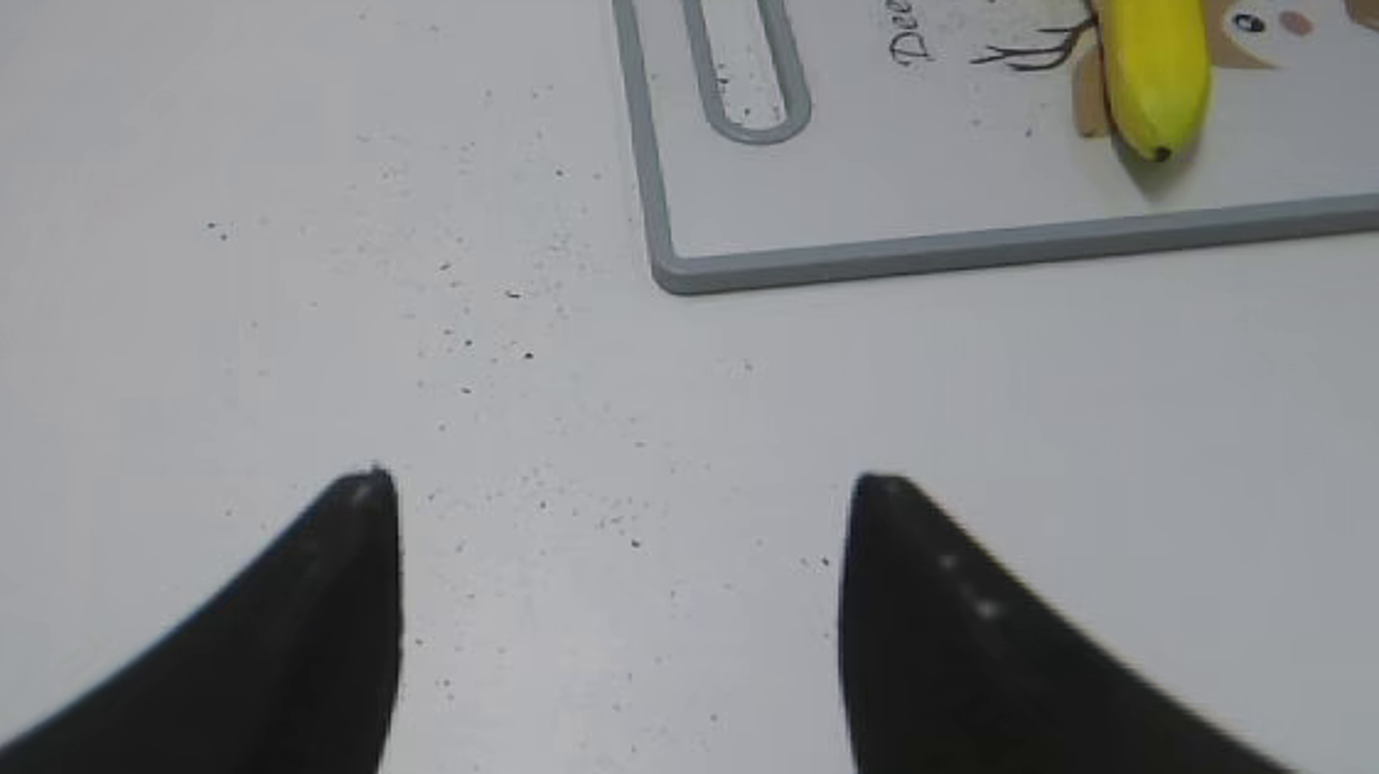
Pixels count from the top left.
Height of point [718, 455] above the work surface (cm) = 0
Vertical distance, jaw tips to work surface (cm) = 22
